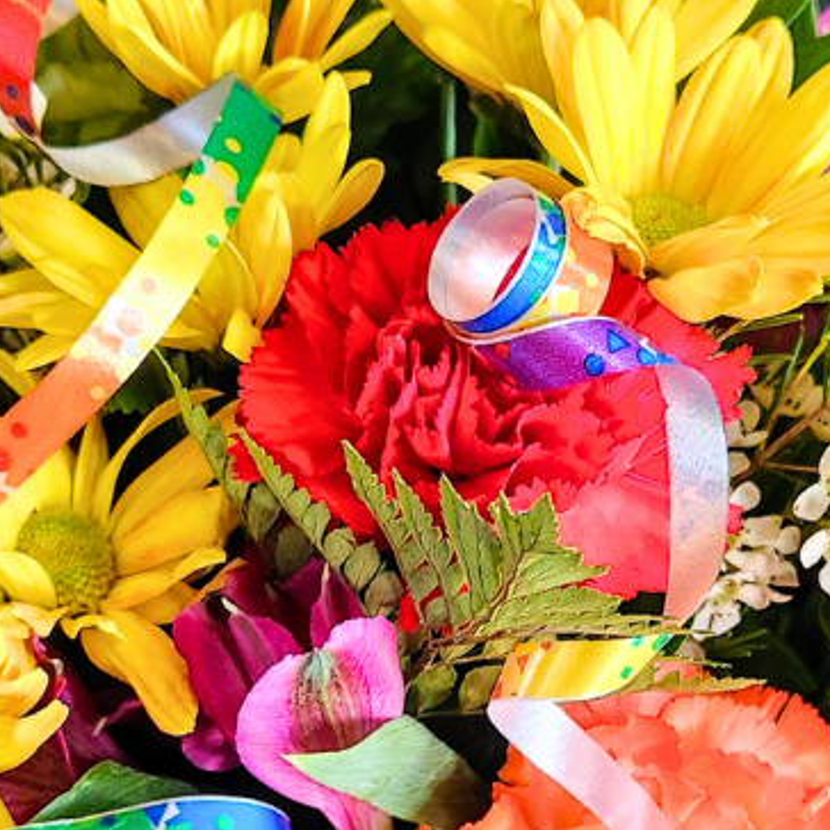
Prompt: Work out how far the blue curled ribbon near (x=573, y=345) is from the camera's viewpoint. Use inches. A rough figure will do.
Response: It's 14 in away.

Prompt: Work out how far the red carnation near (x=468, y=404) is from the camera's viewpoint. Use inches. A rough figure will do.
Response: It's 14 in away.

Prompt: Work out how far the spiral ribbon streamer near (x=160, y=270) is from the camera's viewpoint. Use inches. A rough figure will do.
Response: It's 14 in away.

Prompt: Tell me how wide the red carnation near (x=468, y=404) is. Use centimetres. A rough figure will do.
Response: Roughly 6 cm.

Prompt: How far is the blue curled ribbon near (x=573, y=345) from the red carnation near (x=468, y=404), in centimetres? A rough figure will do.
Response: That's roughly 2 cm.

